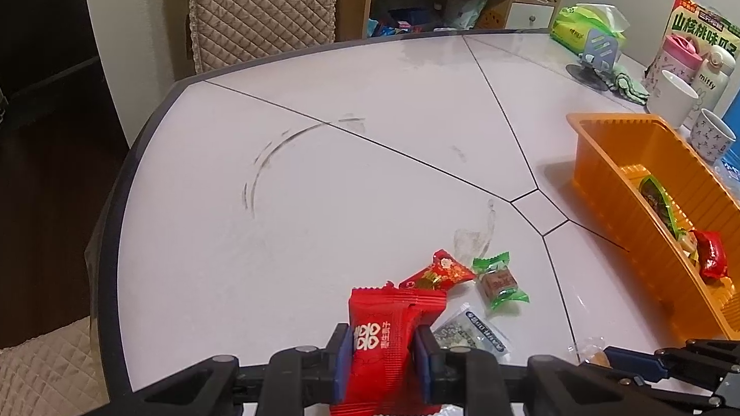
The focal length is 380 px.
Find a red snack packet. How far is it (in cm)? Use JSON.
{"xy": [382, 315], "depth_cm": 15.3}
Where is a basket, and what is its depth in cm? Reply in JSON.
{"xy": [593, 156], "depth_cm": 31.9}
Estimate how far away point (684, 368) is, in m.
0.181
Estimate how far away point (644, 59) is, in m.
1.039
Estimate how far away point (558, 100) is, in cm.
49.2
